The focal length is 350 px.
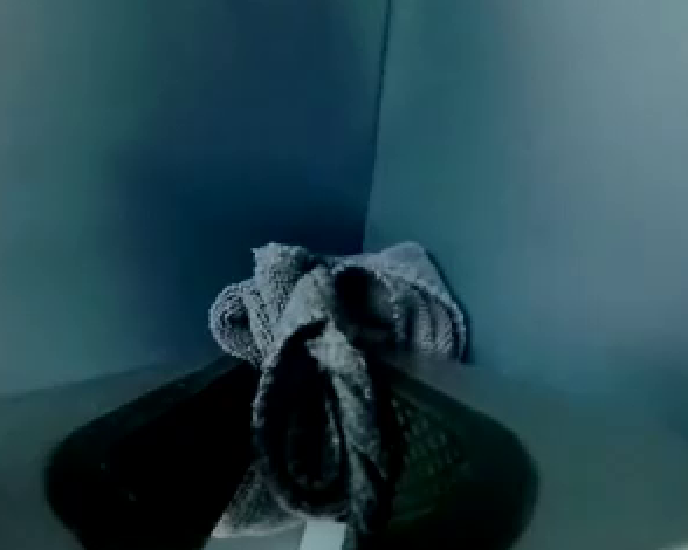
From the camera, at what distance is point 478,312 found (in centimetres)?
11.8

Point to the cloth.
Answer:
(333, 328)

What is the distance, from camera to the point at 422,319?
0.12 m

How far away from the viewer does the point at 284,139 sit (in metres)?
0.12

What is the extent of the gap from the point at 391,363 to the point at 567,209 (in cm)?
6.4

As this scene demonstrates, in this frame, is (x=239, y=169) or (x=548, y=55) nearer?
(x=548, y=55)

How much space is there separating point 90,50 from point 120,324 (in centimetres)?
9.5

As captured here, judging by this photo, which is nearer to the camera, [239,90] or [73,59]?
[73,59]

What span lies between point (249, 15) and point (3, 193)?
10.7 cm

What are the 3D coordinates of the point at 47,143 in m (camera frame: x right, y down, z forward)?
(-0.098, -0.038, 0.088)

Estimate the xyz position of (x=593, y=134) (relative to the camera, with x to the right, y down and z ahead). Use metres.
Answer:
(0.069, -0.034, 0.082)

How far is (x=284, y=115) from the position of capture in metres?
0.12

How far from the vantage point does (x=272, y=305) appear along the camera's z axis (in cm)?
10.7

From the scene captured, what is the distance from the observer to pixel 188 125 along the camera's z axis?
0.10m

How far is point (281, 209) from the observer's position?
0.416ft

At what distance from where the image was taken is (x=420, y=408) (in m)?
0.08

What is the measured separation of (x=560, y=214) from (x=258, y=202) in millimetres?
98
